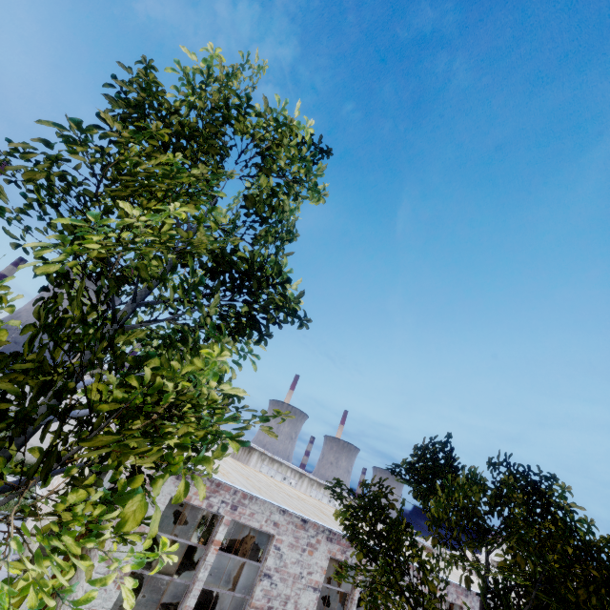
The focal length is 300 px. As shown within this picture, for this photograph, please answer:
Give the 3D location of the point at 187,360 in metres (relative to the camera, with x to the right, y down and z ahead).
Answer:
(-1.52, 0.72, 3.95)

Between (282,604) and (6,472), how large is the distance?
34.7 ft

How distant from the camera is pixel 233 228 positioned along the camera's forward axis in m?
4.45

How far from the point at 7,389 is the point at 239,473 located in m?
10.9

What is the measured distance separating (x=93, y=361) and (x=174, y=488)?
7448 millimetres

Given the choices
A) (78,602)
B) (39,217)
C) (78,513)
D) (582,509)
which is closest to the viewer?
(78,602)

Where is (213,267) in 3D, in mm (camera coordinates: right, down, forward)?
(-1356, -561, 4543)

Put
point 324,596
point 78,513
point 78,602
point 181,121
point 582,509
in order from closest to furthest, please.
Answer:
1. point 78,602
2. point 78,513
3. point 181,121
4. point 582,509
5. point 324,596

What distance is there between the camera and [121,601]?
11.1m

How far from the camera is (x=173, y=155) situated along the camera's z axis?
4789 millimetres

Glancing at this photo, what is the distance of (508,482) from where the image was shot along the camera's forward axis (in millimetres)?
6473

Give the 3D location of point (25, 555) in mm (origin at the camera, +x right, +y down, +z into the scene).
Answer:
(-10025, 8966, 10930)

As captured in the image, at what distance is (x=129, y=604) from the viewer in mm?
2121

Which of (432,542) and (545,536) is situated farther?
(432,542)

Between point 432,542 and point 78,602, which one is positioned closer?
point 78,602

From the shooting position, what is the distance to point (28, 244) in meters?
2.83

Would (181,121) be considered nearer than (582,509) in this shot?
Yes

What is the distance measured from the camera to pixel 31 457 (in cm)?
2214

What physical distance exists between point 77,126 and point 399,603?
1149cm

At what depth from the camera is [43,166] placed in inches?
111

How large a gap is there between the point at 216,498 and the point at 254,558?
18.3ft

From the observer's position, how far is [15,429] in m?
2.98

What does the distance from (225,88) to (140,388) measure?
4.75 metres
